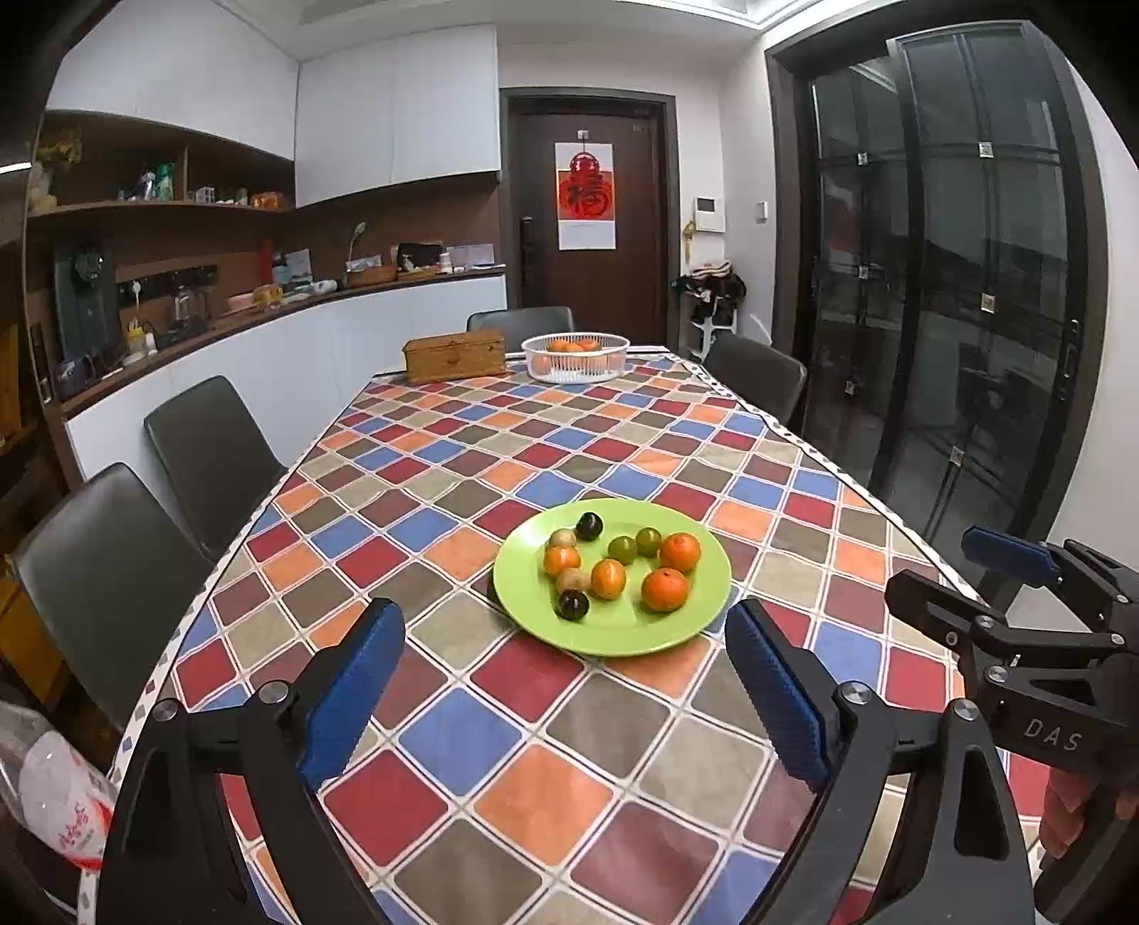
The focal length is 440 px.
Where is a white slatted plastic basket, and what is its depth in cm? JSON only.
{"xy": [575, 356], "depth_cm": 94.5}
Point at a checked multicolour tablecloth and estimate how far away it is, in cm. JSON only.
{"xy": [456, 741], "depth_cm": 26.2}
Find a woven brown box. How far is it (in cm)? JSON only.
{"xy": [454, 358], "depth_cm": 102.6}
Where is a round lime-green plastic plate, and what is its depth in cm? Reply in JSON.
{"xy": [613, 637], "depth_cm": 32.8}
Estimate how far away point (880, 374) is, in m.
1.347
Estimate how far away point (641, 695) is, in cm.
29.3
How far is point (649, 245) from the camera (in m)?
2.290
